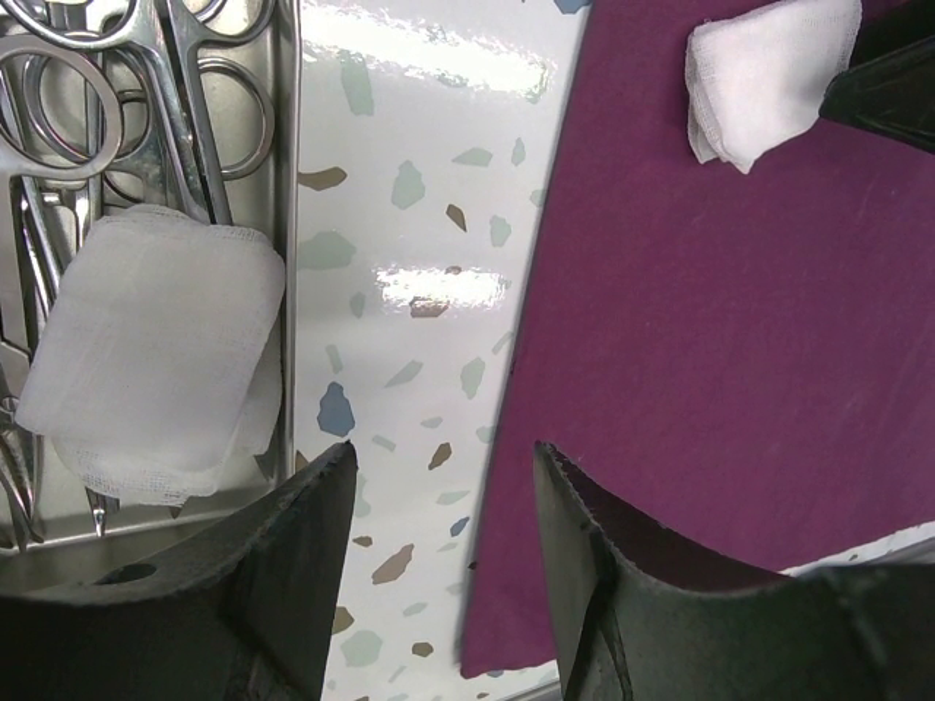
To move the metal tray at (73, 554) toward the frame edge it is already nearest, should the wrist yaw left or right? Answer in JSON. Answer: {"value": "right"}
Compared with the right side of the image, does the left side show more or less of the scissors at (157, 29)? Answer in JSON. Answer: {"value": "more"}
